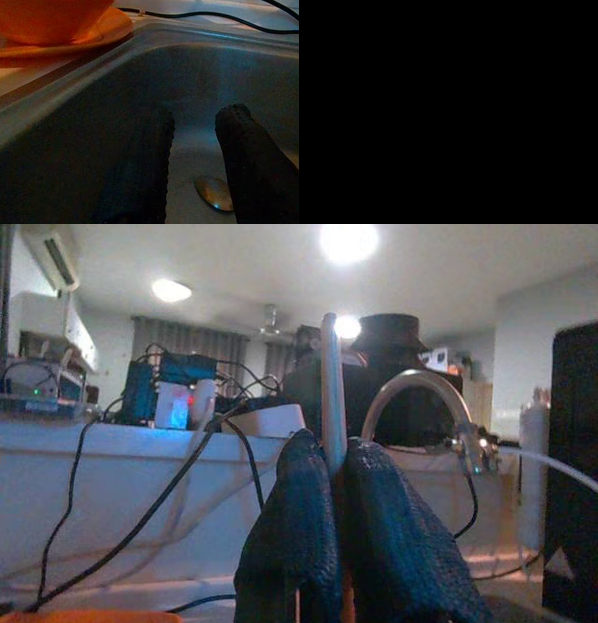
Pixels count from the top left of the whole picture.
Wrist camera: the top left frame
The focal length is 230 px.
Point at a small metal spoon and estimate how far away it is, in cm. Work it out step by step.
Position in the image: (215, 193)
Endpoints: (208, 176), (217, 209)
Span in the image = sqrt((217 - 208)**2 + (209 - 176)**2) = 34 px
True span ~ 4.5 cm
Depth = focal length * true span / span in the image = 230 * 4.5 / 34 = 30.4 cm
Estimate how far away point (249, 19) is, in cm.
36.7
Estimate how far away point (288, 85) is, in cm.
30.3
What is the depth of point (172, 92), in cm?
32.7
